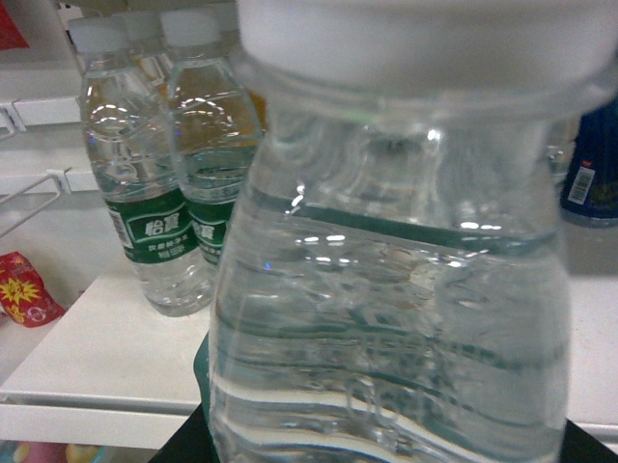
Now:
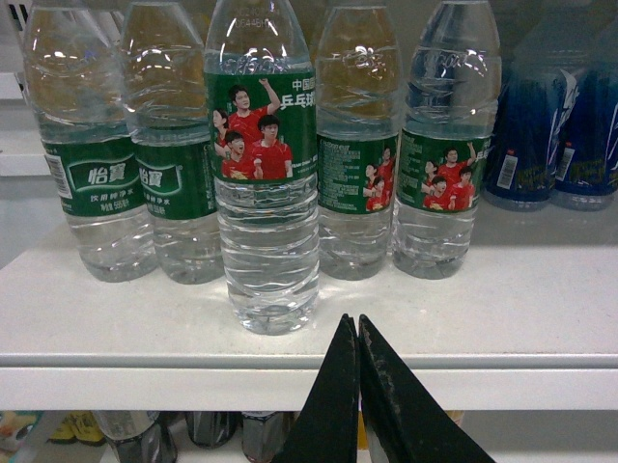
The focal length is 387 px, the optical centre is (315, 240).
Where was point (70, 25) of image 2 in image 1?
[119, 91]
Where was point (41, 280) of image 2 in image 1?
[111, 312]
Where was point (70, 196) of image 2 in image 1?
[130, 246]
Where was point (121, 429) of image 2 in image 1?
hidden
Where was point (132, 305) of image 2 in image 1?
[192, 344]
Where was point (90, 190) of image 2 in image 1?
[148, 241]
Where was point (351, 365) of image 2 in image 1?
on the gripper
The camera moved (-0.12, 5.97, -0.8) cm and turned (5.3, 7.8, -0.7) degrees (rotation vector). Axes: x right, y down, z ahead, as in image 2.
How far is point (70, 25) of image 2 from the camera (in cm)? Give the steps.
In image 1: (119, 91)
Lens distortion: small
With the camera's turn undone = (119, 91) rotated by (-5.3, -7.8, 0.7) degrees = (57, 118)
Disparity in y = 118 − 25 = 93 px
Pixels from centre = 118 − 240 = -122 px
Depth = (focal length × move down − pixels from centre × move ahead) ÷ disparity = (387 × 5.97 − (-122) × (-0.8)) ÷ 93 = (2310.39 − 97.6) ÷ 93 = 2212.79 ÷ 93 = 23.8 cm
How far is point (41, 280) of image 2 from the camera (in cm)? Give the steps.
In image 1: (111, 312)
Lens distortion: small
With the camera's turn undone = (111, 312) rotated by (-5.3, -7.8, 0.7) degrees = (31, 355)
Disparity in y = 355 − 280 = 75 px
Pixels from centre = 355 − 240 = 115 px
Depth = (focal length × move down − pixels from centre × move ahead) ÷ disparity = (387 × 5.97 − 115 × (-0.8)) ÷ 75 = (2310.39 − (-92)) ÷ 75 = 2402.39 ÷ 75 = 32.0 cm
